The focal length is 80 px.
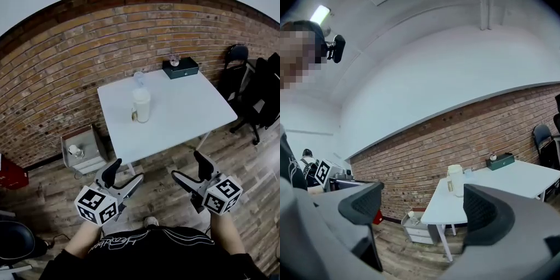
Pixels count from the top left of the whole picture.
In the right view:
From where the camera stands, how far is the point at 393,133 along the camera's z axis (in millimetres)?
987

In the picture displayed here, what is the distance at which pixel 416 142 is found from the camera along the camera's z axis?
3.236 feet

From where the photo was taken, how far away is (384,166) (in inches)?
46.23

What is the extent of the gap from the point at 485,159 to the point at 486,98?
0.648 metres

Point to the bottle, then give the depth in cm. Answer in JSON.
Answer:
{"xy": [455, 179], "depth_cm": 41.7}

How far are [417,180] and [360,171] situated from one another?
132.4 cm

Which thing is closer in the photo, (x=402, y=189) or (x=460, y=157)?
(x=460, y=157)

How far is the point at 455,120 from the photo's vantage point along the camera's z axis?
0.825 meters

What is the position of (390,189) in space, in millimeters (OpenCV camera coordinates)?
(-457, 753, 1105)

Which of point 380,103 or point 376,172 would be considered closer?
point 380,103

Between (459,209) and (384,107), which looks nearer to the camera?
(459,209)

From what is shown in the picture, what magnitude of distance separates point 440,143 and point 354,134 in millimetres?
1551

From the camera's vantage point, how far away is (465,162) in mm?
757

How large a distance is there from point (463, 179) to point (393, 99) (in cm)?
112.3

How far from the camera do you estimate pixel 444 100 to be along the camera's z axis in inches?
29.47

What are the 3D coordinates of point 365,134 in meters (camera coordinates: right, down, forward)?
(-0.855, -0.085, 1.178)

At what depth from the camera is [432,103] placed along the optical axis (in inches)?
31.27

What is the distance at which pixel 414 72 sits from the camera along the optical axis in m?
0.912
